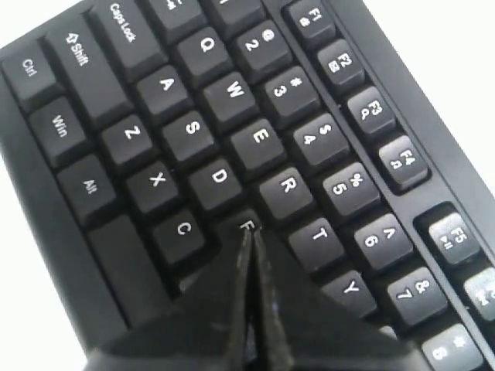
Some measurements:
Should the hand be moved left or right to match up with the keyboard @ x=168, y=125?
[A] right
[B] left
B
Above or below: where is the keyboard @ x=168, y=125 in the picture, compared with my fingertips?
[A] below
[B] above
B
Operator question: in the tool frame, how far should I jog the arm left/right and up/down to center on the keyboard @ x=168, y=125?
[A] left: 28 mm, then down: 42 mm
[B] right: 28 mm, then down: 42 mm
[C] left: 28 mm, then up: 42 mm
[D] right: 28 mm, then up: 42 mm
C
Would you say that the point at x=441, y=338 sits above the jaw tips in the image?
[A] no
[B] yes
A
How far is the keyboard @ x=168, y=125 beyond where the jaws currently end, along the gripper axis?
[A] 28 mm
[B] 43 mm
A
